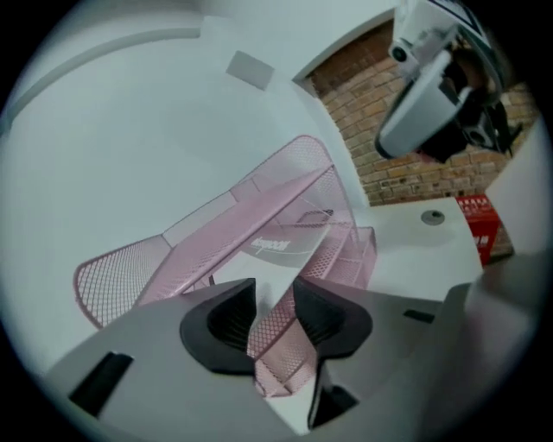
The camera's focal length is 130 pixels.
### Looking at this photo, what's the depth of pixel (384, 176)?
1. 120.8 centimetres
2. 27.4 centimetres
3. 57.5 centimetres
3

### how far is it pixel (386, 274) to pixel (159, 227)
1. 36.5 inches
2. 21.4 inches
2

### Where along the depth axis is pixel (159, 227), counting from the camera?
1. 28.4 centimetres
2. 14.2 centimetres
1

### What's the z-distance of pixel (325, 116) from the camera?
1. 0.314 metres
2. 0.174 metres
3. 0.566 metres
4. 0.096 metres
3

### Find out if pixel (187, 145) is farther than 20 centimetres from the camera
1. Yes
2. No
1

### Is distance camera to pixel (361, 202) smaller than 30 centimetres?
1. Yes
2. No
2

